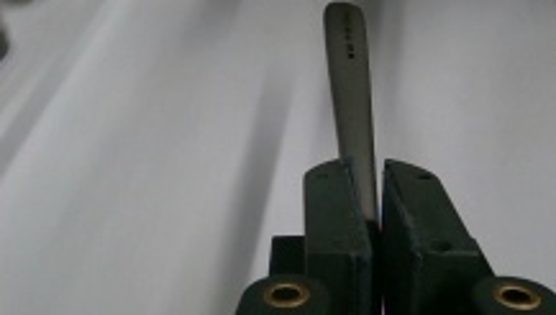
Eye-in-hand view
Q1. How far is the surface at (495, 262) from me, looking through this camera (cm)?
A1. 19.4 cm

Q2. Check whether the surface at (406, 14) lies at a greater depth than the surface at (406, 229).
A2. yes

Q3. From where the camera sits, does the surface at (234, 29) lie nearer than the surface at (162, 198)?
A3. no

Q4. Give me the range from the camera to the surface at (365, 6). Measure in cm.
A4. 28.6 cm

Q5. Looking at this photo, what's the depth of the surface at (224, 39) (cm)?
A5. 26.5 cm

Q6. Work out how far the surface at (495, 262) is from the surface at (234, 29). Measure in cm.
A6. 15.9 cm

